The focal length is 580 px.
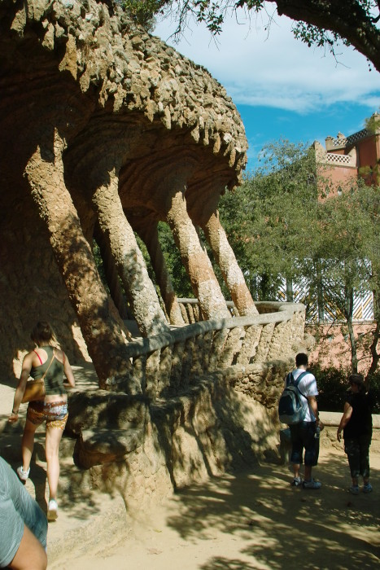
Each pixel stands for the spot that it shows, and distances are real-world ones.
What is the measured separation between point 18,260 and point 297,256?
1100cm

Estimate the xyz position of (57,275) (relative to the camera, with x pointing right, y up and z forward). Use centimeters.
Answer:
(-189, 13, 830)

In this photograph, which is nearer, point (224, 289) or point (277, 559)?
point (277, 559)

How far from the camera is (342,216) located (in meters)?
17.1

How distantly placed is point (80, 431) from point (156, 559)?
3.90 feet

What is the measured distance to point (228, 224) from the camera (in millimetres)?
19703

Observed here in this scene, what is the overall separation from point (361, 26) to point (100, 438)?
3.67m

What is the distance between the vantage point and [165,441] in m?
5.60

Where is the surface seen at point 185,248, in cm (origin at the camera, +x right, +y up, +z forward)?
(-8, 58, 932)

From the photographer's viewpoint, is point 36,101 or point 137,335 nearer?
point 36,101

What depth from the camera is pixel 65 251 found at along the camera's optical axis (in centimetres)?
564

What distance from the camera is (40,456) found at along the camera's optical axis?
15.6 ft

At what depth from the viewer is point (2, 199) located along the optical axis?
24.2 feet

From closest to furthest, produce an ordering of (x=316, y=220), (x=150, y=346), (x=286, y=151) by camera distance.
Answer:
1. (x=150, y=346)
2. (x=316, y=220)
3. (x=286, y=151)

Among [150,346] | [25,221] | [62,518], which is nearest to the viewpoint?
[62,518]

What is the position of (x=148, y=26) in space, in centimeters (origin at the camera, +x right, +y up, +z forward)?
(-79, 491, 1108)

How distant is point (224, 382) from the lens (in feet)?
25.0

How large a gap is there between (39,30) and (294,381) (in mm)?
4122

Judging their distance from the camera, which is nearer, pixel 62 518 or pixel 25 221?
pixel 62 518

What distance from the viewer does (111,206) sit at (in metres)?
7.21

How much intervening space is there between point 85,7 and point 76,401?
148 inches

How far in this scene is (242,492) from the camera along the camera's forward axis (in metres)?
5.95

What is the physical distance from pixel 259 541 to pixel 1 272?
4673mm
